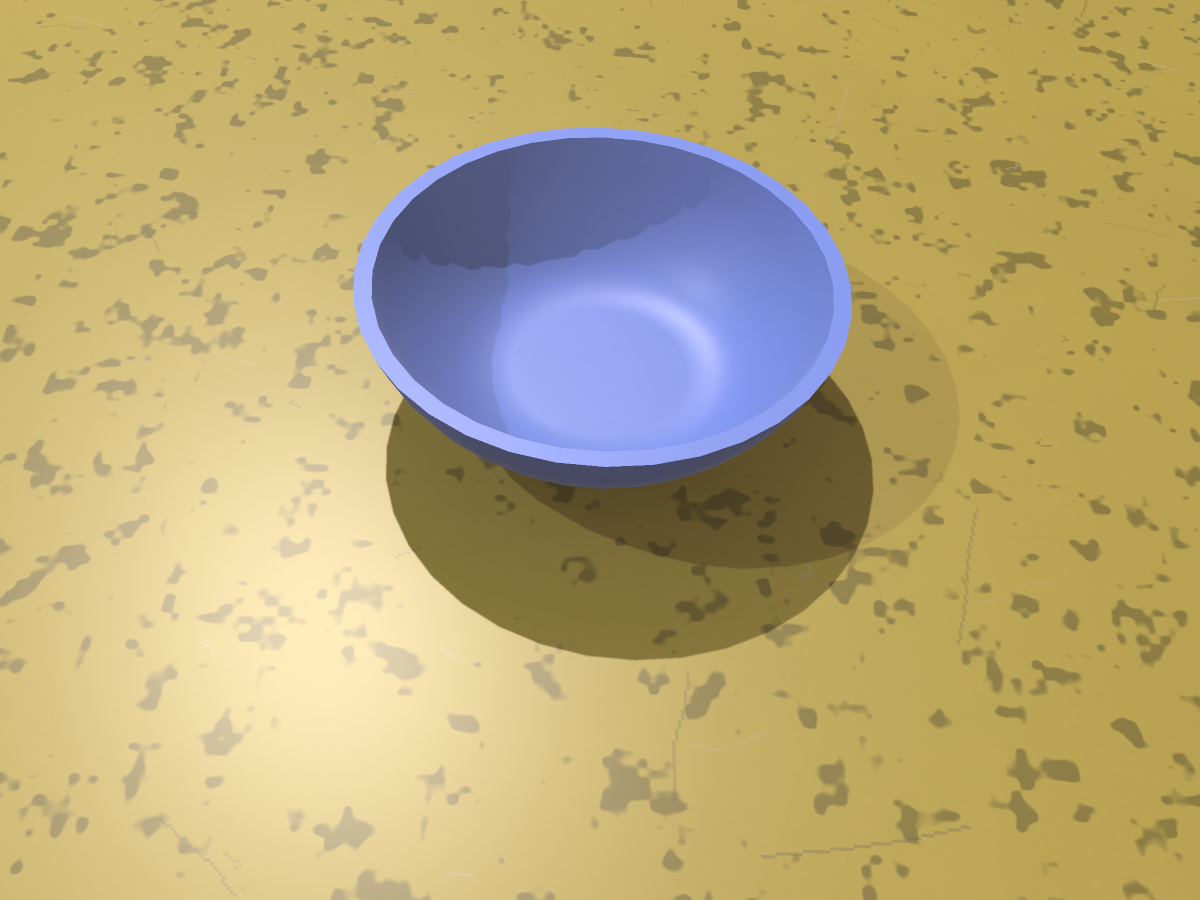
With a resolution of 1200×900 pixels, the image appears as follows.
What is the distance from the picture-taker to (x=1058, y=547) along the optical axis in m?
0.24

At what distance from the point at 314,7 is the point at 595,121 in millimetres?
78

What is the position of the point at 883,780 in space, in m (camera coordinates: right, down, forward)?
(0.041, 0.048, 0.206)

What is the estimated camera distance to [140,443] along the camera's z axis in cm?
24.3

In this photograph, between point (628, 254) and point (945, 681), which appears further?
point (628, 254)

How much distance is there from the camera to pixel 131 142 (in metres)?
0.30

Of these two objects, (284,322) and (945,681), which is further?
(284,322)

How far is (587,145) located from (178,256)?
0.272 ft

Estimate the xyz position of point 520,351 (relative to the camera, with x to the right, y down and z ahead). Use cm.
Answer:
(-1.4, -1.8, 25.5)

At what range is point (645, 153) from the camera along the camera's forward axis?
26.3 centimetres

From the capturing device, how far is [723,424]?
242mm

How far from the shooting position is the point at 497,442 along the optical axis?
8.33 inches

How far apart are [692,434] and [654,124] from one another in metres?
0.10

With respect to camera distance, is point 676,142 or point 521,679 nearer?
point 521,679

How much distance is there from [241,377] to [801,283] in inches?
3.99

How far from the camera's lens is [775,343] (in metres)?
0.25

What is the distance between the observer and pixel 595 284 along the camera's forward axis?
267 mm

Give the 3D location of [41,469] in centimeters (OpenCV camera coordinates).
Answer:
(-9.4, 0.3, 23.8)

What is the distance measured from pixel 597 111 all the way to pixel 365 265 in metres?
0.10

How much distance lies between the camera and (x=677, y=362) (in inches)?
10.04

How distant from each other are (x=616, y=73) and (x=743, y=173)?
77mm
